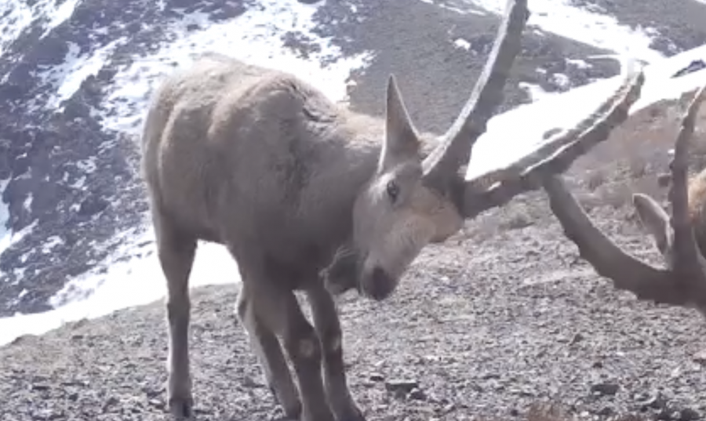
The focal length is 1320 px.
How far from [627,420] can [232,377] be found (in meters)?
4.82

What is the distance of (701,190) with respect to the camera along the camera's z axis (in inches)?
323

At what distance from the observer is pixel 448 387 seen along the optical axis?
12.1 meters

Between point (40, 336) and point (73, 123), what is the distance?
2228 inches

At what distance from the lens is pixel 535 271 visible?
20.8 meters

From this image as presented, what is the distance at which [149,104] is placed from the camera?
1259cm

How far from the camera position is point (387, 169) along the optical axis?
9.08 meters

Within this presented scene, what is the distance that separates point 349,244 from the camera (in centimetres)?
921

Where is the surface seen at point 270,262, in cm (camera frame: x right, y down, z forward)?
(-61, 38, 980)

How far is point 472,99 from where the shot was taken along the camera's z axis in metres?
8.75

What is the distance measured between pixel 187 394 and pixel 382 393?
1.75 m

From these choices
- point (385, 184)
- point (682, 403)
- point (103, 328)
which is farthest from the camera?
point (103, 328)

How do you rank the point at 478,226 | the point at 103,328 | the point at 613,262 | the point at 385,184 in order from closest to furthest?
1. the point at 613,262
2. the point at 385,184
3. the point at 103,328
4. the point at 478,226

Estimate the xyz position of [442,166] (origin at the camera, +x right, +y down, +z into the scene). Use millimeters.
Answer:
(589, -288, 8680)

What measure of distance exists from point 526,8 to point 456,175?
1.19 m

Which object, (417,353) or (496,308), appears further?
(496,308)

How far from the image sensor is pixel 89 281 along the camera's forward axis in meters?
51.7

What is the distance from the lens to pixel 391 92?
893 centimetres

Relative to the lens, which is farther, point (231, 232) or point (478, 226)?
point (478, 226)

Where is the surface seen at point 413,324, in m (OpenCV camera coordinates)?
(0.78, 1.49, 17.20)

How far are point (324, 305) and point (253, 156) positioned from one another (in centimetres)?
129

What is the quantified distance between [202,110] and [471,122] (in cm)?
294

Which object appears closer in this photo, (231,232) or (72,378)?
(231,232)
